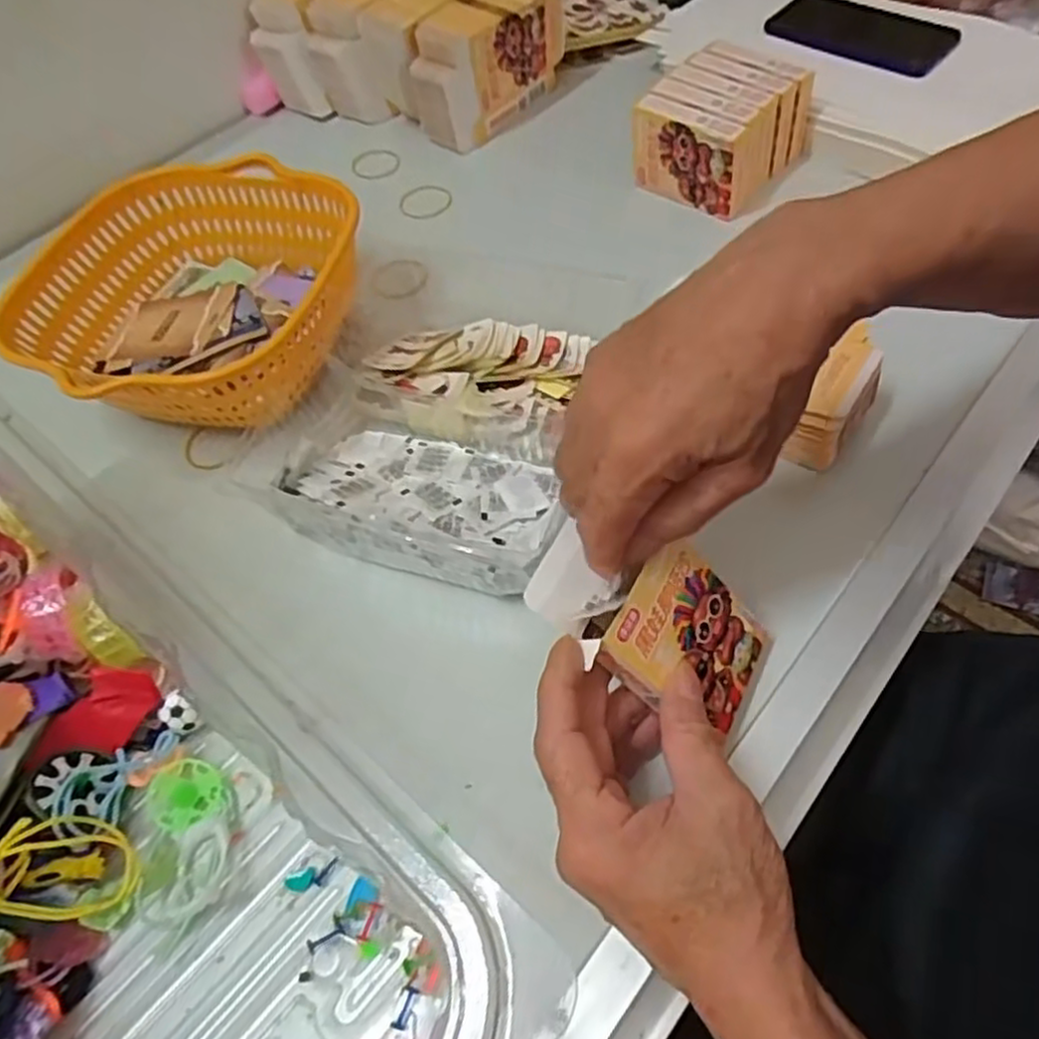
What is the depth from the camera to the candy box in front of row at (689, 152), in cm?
55.9
